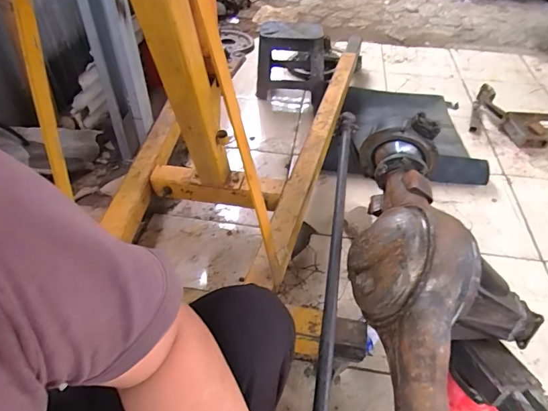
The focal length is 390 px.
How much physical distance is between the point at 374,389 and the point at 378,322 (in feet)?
0.919

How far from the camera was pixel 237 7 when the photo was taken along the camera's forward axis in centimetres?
235.8

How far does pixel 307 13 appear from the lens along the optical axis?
2.415 m

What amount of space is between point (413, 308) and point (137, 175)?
32.21 inches

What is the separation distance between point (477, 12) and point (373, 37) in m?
0.756

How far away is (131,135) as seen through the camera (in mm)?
1290

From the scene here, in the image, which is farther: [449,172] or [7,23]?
[449,172]

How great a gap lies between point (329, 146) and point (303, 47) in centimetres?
55.5

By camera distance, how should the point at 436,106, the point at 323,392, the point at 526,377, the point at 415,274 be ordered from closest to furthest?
the point at 323,392
the point at 415,274
the point at 526,377
the point at 436,106

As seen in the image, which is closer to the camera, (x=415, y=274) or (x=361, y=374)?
(x=415, y=274)

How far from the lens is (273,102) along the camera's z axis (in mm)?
1775

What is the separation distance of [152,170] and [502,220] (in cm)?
110.2

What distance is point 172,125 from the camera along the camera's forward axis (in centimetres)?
131.6

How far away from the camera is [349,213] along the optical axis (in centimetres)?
125.1

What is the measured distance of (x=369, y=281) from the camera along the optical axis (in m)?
0.720

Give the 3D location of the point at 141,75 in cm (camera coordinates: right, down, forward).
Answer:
(-39.5, -39.1, 116.1)

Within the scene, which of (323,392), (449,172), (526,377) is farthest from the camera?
(449,172)

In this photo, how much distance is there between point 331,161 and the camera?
1.339m

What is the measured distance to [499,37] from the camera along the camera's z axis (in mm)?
2046

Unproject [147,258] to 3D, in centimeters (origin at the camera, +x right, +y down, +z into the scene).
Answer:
(-9.1, 3.8, 28.6)

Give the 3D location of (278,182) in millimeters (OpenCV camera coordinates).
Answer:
(12, -68, 1135)

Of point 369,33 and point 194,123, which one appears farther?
point 369,33

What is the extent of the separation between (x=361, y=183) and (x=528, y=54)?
1.353 m
